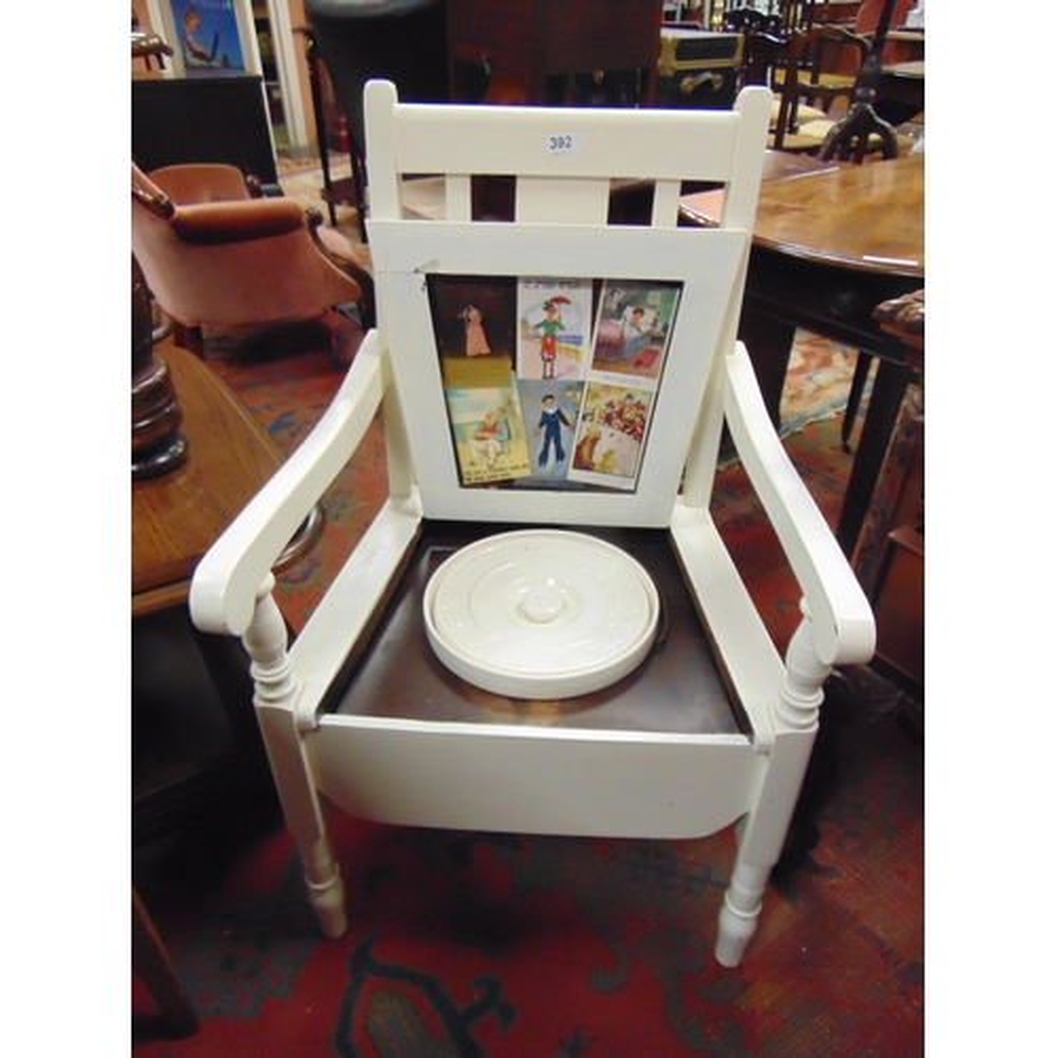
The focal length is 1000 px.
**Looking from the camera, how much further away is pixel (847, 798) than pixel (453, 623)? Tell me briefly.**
Looks like 13.2 in.

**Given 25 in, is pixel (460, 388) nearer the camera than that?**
no

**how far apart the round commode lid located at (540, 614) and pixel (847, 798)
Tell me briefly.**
About 25.1 in, straight-line.

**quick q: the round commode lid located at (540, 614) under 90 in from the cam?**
yes

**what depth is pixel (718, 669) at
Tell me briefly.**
That's 44.0 in.

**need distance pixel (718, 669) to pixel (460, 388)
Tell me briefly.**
I get 18.7 in.

